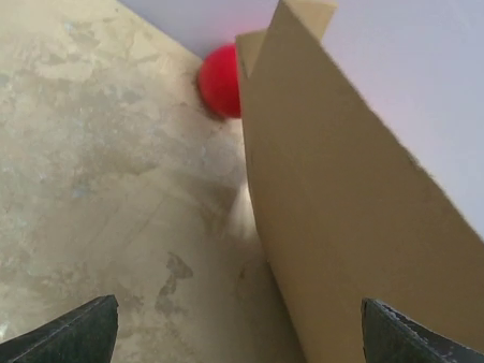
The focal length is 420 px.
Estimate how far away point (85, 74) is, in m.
0.362
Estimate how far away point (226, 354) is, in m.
0.412
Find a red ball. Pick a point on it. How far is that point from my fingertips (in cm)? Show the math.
Where the fingertips would meet: pixel (237, 304), depth ≈ 14.8 cm
Red ball: pixel (218, 82), depth ≈ 42.6 cm
Forward = object depth - fingertip depth = 42.6 - 14.8 = 27.8 cm
Right of the fingertips ≈ -3.5 cm
Down from the fingertips ≈ -18.1 cm
Straight-line distance = sqrt(forward^2 + right^2 + down^2) = sqrt(27.8^2 + (-3.5)^2 + (-18.1)^2) = 33.4 cm
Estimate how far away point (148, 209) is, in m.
0.381
